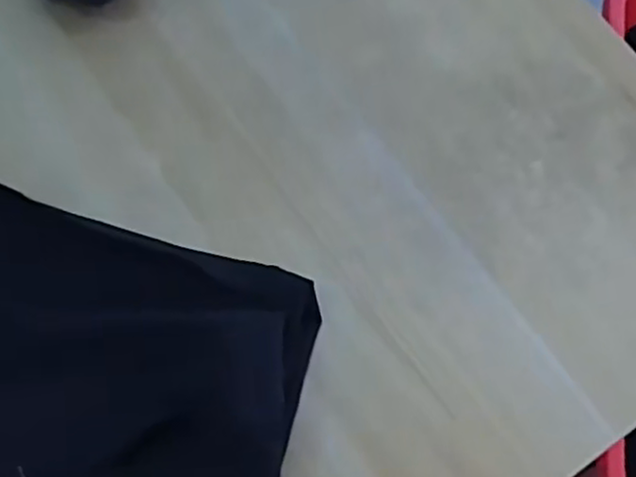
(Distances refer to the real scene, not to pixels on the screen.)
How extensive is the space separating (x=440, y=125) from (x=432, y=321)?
94 mm

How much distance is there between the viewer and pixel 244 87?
348 mm

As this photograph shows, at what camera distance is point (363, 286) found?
0.31 meters

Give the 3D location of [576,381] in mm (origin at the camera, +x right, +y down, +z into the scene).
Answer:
(110, 61, 294)

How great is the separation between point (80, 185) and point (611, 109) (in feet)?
0.81

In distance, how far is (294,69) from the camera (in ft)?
1.15

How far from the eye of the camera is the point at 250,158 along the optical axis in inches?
13.21

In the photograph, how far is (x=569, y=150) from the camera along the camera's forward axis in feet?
1.07

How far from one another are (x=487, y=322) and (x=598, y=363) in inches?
1.99

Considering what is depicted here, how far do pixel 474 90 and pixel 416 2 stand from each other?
55mm

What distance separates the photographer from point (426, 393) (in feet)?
0.97

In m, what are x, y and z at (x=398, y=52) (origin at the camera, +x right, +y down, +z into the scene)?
(0.039, -0.089, 0.349)

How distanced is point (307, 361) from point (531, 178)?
13.1 cm

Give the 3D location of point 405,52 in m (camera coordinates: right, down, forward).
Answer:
(0.043, -0.088, 0.349)

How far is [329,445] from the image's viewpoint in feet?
0.96

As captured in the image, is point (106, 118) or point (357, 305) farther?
point (106, 118)

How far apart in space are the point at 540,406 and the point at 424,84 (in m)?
0.16

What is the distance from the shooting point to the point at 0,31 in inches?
14.62

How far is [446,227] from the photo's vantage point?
319 mm
